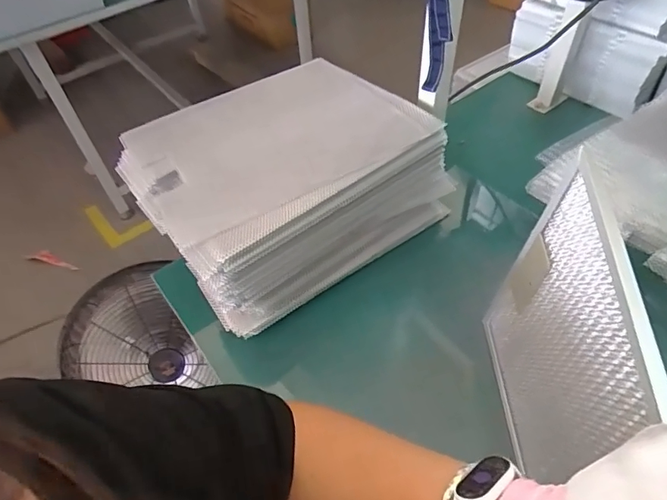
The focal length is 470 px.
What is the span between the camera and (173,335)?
1.093 meters

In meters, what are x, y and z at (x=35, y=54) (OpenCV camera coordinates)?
(-0.858, -0.564, 1.339)

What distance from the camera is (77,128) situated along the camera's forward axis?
5.188ft

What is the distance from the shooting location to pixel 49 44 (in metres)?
2.369

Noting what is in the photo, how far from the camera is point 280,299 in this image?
583 millimetres

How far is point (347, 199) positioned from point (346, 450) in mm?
287

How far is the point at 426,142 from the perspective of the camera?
0.589 meters

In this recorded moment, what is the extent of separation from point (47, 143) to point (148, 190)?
1240 mm

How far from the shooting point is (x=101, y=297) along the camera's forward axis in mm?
1058

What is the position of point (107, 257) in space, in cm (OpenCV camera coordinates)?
(-84.8, 2.7, 174.4)

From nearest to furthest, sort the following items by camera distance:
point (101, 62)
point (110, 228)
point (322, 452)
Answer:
1. point (322, 452)
2. point (110, 228)
3. point (101, 62)

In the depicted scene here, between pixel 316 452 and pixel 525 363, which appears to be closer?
pixel 316 452

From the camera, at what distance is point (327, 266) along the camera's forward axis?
1.976 ft

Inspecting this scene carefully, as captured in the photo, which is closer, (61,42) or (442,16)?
(442,16)

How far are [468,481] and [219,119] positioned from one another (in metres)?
0.552

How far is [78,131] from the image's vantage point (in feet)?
5.195

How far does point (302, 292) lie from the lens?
0.598m

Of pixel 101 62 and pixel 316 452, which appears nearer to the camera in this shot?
pixel 316 452

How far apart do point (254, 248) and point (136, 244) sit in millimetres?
1415

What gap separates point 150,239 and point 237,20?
155.6cm

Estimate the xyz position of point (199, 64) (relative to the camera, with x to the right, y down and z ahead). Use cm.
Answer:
(-66.8, -92.6, 232.5)

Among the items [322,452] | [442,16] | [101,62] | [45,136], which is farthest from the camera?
[101,62]

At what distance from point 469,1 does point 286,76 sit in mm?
1922
